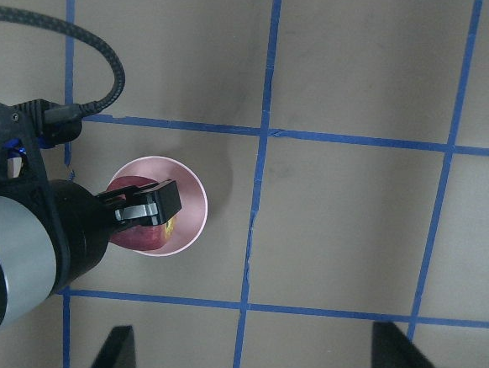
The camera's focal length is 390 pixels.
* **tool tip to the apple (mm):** 234
